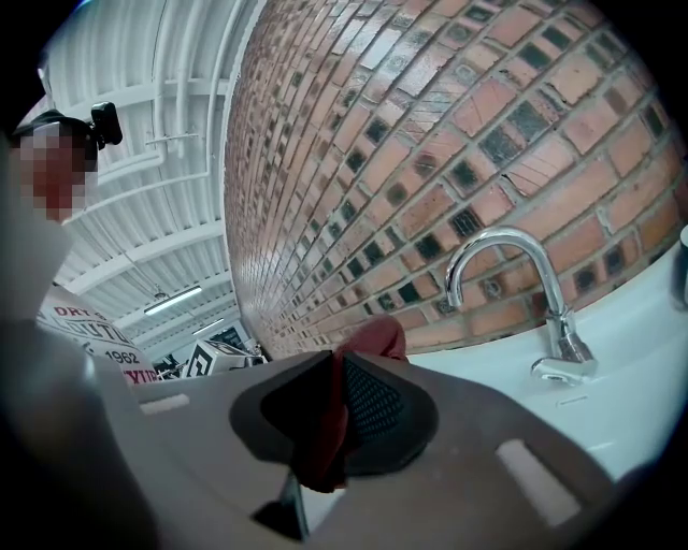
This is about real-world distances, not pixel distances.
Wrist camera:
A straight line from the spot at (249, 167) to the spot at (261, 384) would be 0.972 meters long.
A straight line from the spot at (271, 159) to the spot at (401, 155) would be 0.532 meters long.
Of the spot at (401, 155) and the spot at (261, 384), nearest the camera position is the spot at (261, 384).
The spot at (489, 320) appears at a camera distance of 0.243 meters.
